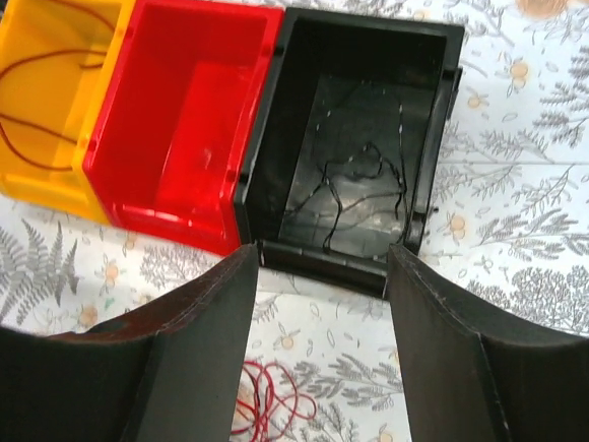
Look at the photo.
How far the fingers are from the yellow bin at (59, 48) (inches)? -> About 14.3 inches from the yellow bin at (59, 48).
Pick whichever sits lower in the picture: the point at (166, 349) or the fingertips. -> The point at (166, 349) is lower in the picture.
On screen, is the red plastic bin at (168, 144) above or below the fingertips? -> In the photo, the red plastic bin at (168, 144) is above the fingertips.
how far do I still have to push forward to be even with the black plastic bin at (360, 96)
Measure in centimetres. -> The black plastic bin at (360, 96): 19.9 centimetres.
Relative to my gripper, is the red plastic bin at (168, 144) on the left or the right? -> Left, judging by the image.
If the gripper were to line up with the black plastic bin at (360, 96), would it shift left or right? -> Right, that's it.
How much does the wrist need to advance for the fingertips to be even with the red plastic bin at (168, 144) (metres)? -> 0.186 metres forward.
